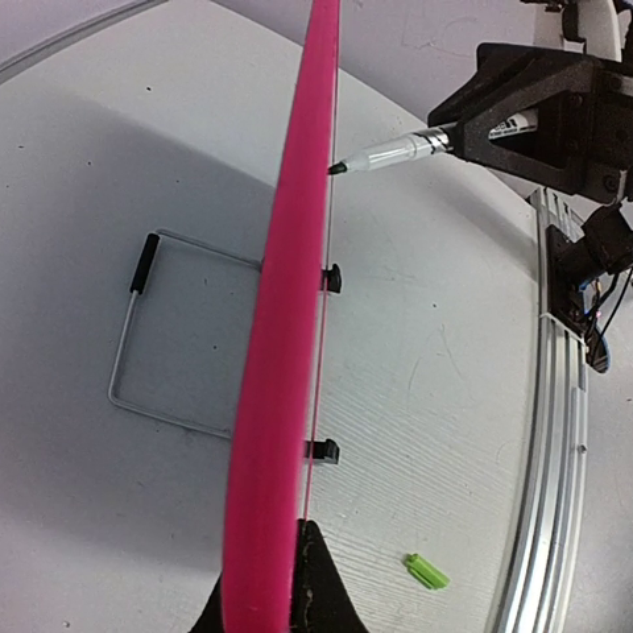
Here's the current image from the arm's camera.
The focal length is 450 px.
Question: Toward which side of the frame must the pink bar be moved to get to the small green marker cap near 433,579? Say left or right. Format: JSON
Answer: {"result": "right"}

Question: Would going 0.2 metres forward leave the gripper's fingertips short of the small green marker cap near 433,579? Format: JSON
Answer: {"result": false}

Question: Which direction on screen, down or up, brings the small green marker cap near 433,579 to the pink bar? Format: JSON
Answer: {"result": "up"}

Question: Hey, can you tell me whether the small green marker cap near 433,579 is closer to the camera or farther from it than the pink bar? Format: JSON
Answer: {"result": "farther"}

